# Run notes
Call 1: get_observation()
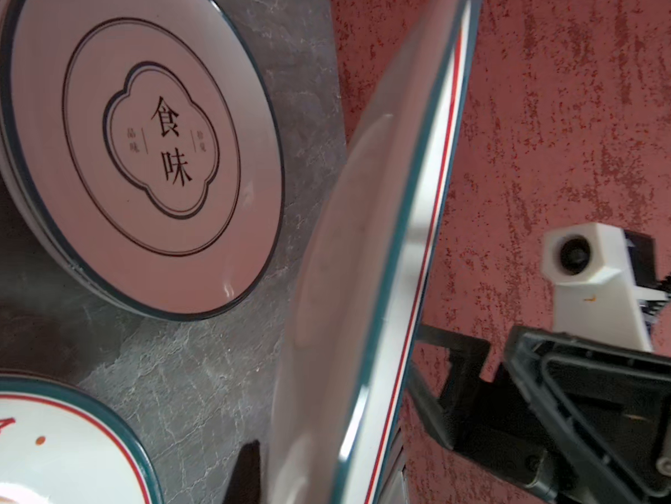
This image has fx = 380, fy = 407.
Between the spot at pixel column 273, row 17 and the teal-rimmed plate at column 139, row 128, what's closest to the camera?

the teal-rimmed plate at column 139, row 128

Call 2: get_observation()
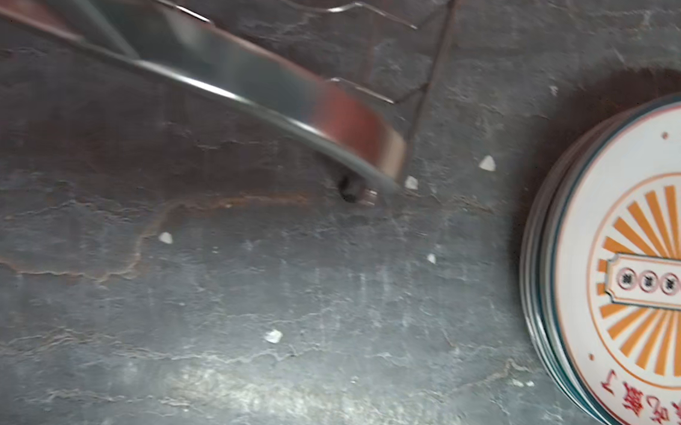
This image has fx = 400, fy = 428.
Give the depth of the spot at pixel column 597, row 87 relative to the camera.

25.7 centimeters

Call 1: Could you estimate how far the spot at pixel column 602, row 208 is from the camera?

50.0 centimeters

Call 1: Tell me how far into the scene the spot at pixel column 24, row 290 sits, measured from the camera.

15.6 centimeters

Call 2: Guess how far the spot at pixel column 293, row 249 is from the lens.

23.2 centimeters

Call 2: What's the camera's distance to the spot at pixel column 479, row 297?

24.5 centimeters

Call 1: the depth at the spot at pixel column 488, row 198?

54.4 centimeters

